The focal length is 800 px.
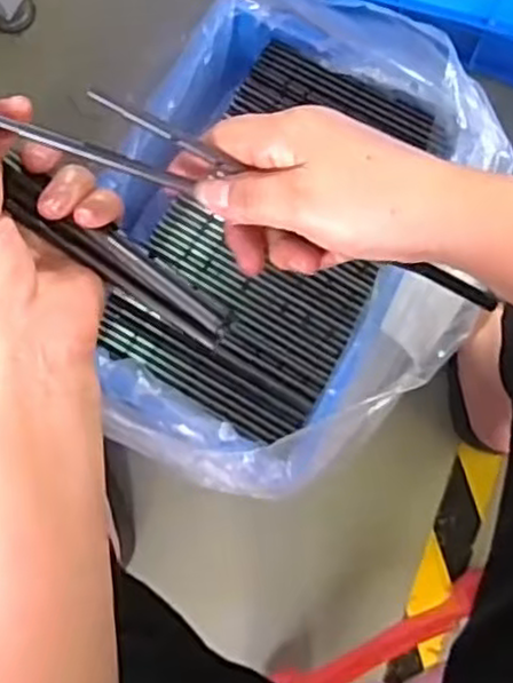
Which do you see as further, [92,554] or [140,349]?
[140,349]

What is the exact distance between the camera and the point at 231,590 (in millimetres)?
841

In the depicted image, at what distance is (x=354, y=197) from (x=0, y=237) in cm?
15.6

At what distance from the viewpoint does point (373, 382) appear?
74.7 cm

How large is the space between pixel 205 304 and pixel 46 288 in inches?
16.81

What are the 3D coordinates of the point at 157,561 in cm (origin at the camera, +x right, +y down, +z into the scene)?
(-9.8, 20.8, 85.2)

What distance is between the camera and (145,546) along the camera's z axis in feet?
2.81

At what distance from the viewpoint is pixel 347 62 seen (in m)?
0.78

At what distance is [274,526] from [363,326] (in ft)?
0.74

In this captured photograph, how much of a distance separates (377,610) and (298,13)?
607 mm

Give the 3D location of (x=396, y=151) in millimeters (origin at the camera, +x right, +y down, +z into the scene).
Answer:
(60, -81, 332)

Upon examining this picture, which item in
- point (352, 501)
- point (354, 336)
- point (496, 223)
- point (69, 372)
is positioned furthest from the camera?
point (352, 501)

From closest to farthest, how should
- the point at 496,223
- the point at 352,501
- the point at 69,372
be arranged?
the point at 496,223 → the point at 69,372 → the point at 352,501

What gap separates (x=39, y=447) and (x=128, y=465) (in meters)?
0.53

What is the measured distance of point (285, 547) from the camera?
2.748ft

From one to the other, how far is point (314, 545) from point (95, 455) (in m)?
0.51

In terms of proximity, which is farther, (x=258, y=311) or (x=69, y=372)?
(x=258, y=311)

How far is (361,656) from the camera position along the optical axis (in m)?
0.81

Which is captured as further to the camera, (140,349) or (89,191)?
(140,349)

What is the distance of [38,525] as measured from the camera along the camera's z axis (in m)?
0.35

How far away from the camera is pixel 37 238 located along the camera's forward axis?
0.39 metres

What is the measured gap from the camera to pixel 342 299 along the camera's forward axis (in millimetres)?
785

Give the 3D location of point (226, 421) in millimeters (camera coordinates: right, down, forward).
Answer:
(-28, 69, 771)
